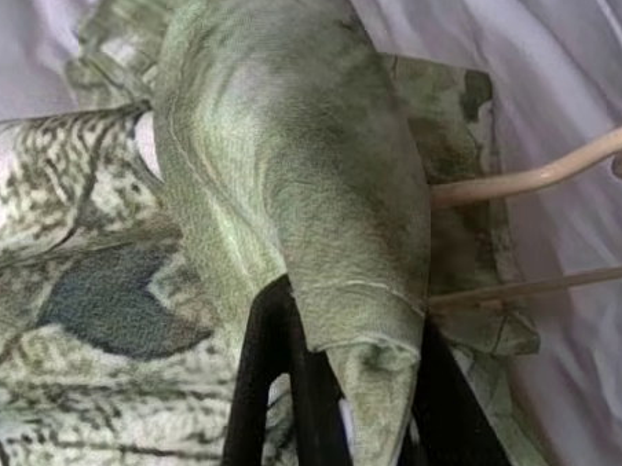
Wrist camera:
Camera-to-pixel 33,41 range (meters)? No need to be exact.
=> 0.44
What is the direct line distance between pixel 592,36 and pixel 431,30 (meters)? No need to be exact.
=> 0.15
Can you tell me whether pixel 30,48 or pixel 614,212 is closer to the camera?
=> pixel 30,48
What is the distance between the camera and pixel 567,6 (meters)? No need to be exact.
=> 0.66
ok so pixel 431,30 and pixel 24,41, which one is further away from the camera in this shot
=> pixel 431,30
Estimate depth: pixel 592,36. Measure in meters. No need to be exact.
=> 0.67
